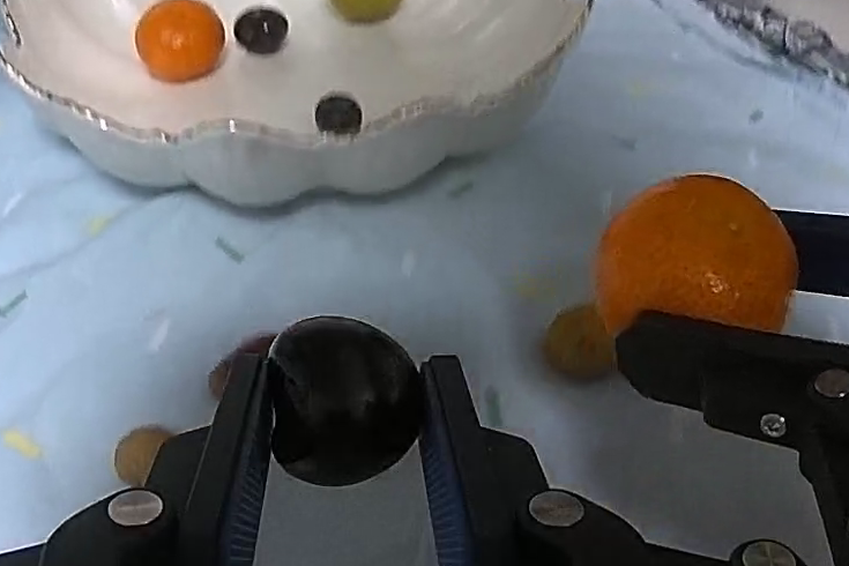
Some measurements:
Hauling the small orange fruit at <695, 246> over to the dark round fruit at <342, 381>, which side of the small orange fruit at <695, 246> is the leading side, right or left? left
For someone opposite the camera, to bring the small orange fruit at <695, 246> closer to the dark round fruit at <342, 381>, should I say move it to your right or left? right
If pixels are streamed from the bottom row upward, does the small orange fruit at <695, 246> arrive before the dark round fruit at <342, 381>? no
